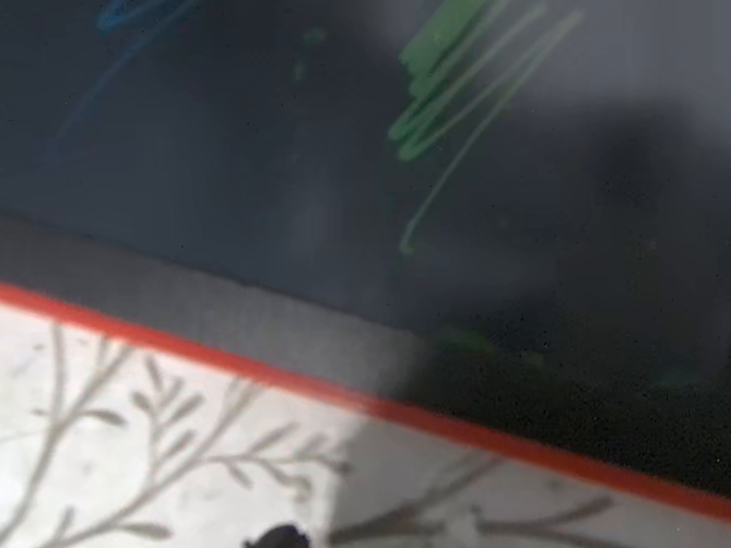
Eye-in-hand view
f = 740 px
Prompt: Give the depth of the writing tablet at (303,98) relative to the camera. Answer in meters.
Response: 0.105 m or so.

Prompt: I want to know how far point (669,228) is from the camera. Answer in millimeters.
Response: Approximately 90 mm.

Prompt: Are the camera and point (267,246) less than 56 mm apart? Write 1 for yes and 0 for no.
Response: 0

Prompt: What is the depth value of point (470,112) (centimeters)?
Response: 9.7 cm.

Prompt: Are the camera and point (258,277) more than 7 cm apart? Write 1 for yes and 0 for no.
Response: 1

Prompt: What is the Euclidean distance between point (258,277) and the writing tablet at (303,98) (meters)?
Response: Close to 0.024 m.

